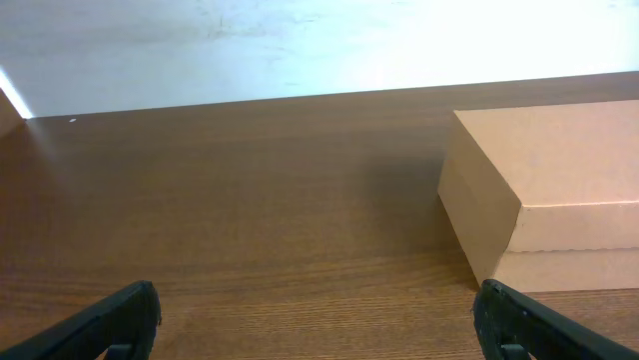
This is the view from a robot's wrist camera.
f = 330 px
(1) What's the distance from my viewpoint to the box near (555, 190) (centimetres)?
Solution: 20.8 cm
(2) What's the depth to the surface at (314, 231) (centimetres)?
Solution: 33.3 cm
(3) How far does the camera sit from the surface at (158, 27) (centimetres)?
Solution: 53.3 cm
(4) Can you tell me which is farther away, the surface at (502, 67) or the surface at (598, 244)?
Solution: The surface at (502, 67)
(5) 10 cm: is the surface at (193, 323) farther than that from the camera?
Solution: Yes
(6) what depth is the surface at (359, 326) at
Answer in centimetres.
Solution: 24.9 cm
